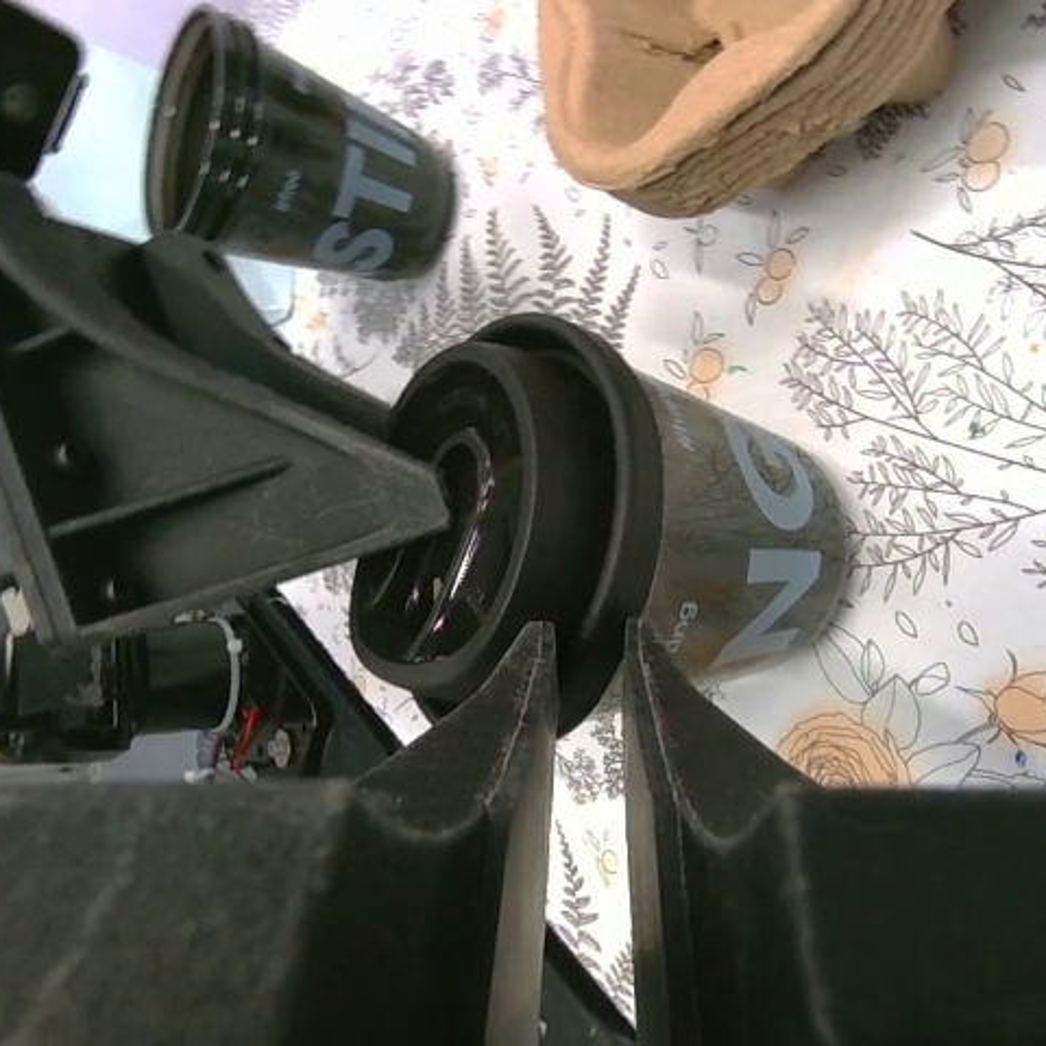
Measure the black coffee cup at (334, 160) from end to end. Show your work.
Real size ≈ 12.5 cm
Opposite edges: (156, 112), (454, 193)
Size in the image = √((454 − 156)² + (193 − 112)²) = 309 px
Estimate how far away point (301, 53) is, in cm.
51.5
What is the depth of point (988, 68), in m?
0.207
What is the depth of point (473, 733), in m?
0.094
